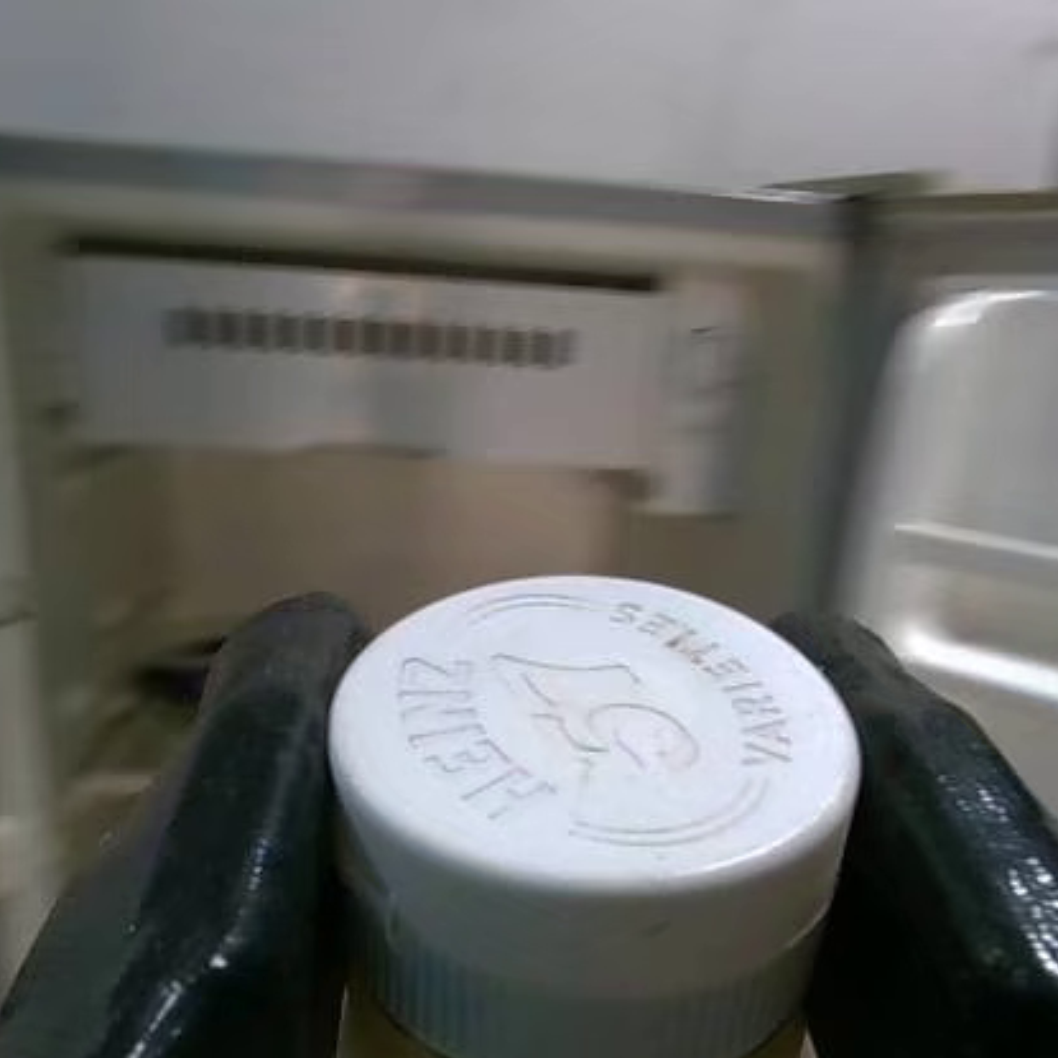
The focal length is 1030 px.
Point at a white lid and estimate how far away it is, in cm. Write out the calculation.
Location: (597, 776)
Edge pixels: (345, 834), (842, 834)
Size in pixels = 842 - 345 = 497 px
Physical size ≈ 3.1 cm
Depth = focal length · physical size / size in pixels = 1030 · 3.1 / 497 = 6.4 cm
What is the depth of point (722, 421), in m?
0.531
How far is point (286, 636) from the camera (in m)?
0.082
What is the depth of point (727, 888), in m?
0.060
